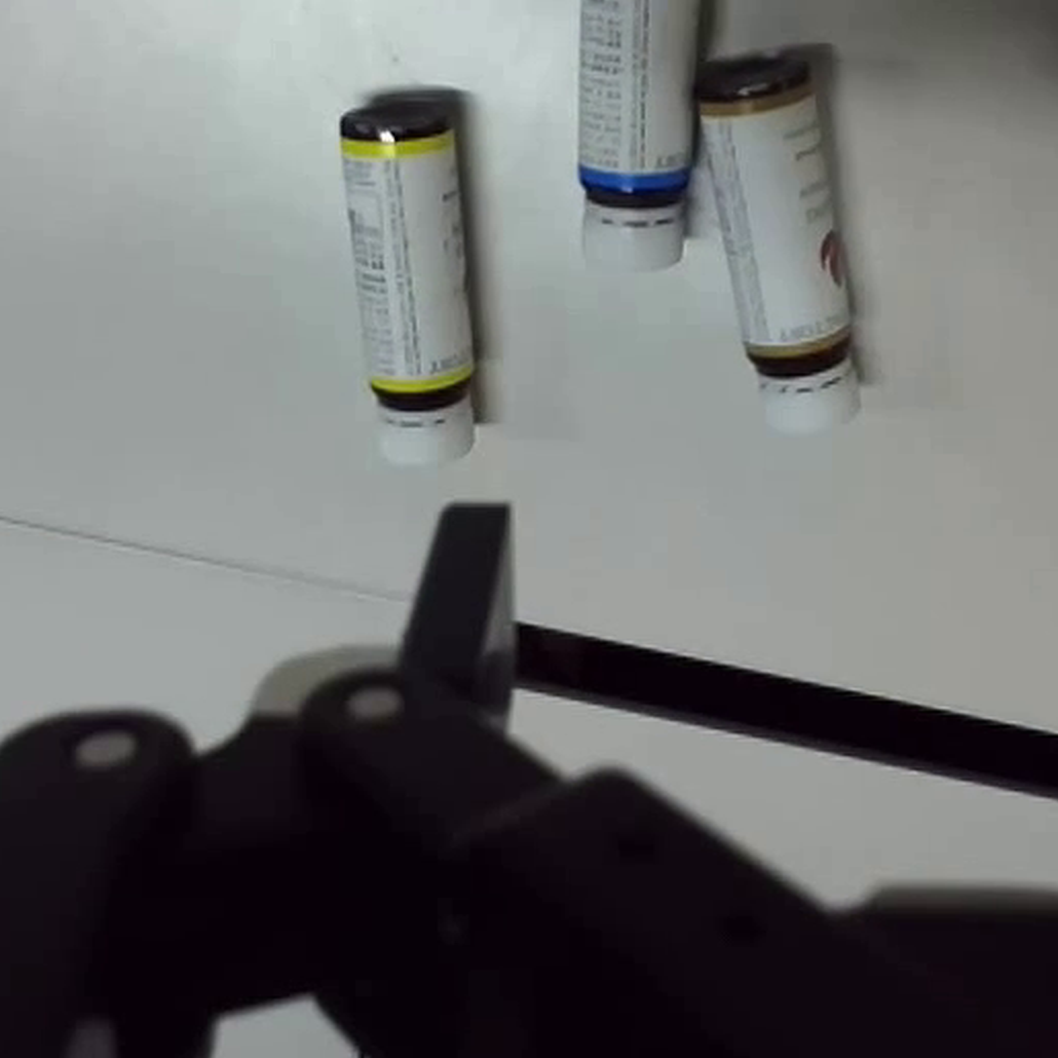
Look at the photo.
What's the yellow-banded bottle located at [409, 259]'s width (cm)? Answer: 2.3
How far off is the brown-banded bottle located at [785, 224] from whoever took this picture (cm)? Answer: 30.8
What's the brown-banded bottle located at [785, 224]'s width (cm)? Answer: 2.5
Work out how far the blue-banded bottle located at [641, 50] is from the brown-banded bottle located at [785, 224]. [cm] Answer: 4.6
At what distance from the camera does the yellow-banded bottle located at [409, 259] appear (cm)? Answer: 31.9
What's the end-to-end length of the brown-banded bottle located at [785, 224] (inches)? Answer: 3.2
